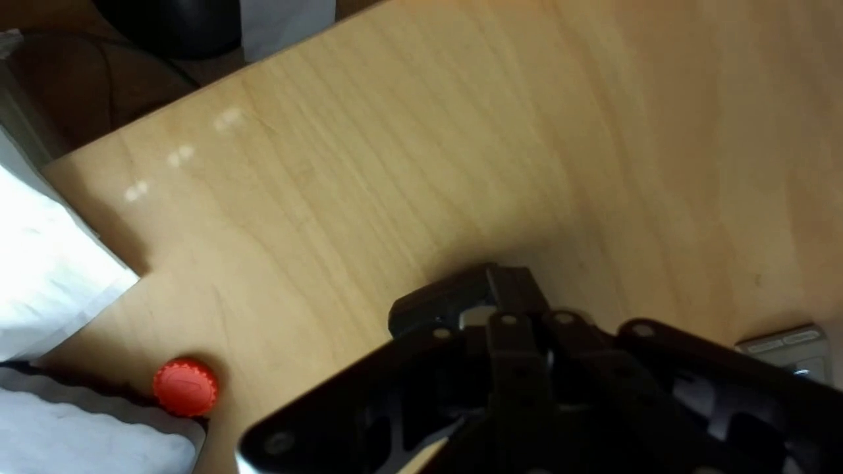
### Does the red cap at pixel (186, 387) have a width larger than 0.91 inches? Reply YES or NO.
YES

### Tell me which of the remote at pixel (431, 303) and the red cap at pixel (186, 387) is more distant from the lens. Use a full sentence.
Of the remote at pixel (431, 303) and the red cap at pixel (186, 387), the one with the larger depth is the red cap.

